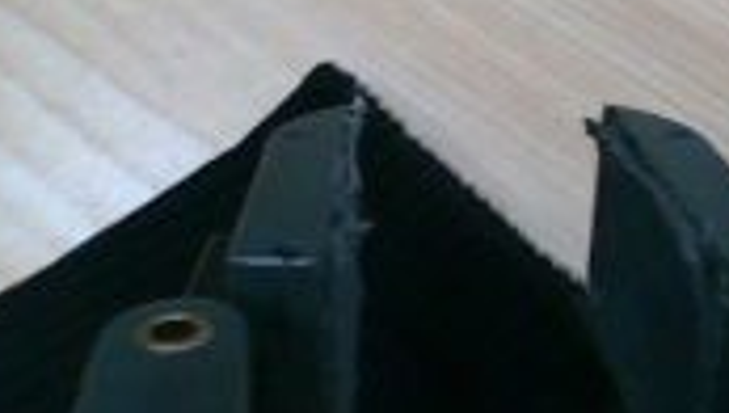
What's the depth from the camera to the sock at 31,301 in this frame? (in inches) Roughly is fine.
5 in
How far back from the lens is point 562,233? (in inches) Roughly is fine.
6 in
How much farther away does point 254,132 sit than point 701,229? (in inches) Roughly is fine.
3 in
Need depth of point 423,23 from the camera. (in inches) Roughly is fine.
7 in
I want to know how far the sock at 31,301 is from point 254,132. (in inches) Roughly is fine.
2 in
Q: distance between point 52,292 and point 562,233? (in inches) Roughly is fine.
3 in
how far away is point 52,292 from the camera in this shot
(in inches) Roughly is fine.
5 in
